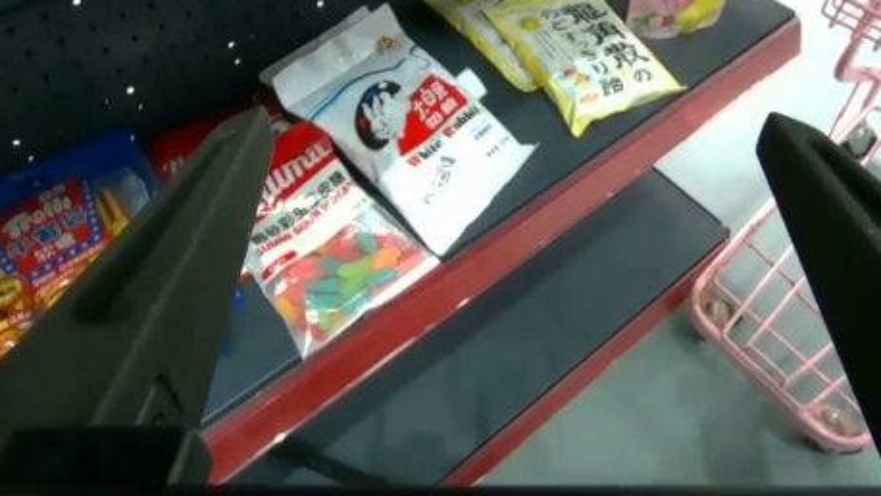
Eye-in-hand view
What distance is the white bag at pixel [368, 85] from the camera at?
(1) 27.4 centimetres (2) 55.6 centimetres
2
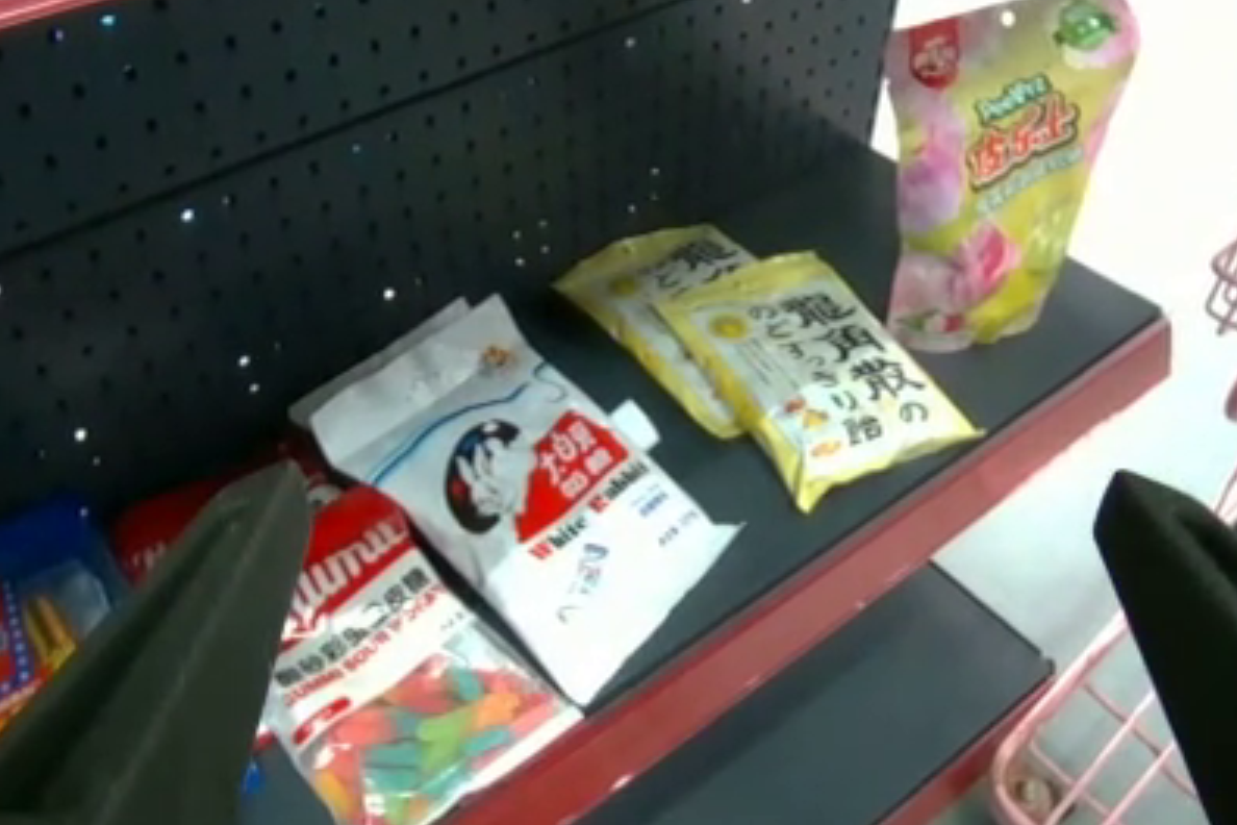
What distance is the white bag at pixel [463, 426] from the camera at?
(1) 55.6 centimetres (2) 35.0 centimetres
1
